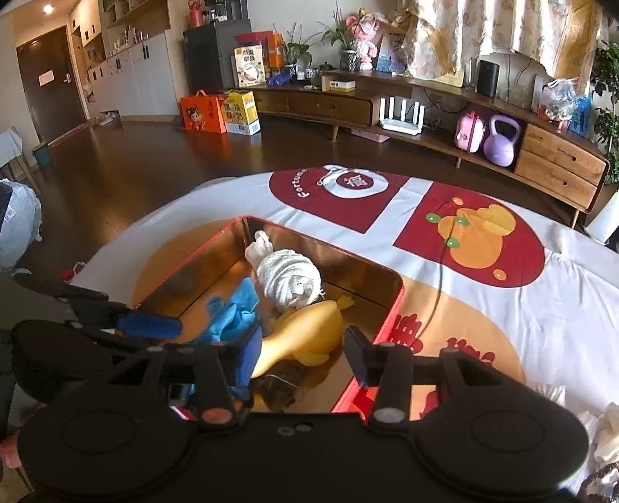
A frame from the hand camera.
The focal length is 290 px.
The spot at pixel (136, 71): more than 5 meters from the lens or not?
no
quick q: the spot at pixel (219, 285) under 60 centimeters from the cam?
yes
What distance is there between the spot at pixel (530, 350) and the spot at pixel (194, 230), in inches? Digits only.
17.5
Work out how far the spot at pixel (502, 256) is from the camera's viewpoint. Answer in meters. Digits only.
0.330
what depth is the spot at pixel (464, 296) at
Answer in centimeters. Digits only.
28.7
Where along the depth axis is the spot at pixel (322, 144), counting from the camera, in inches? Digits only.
69.9
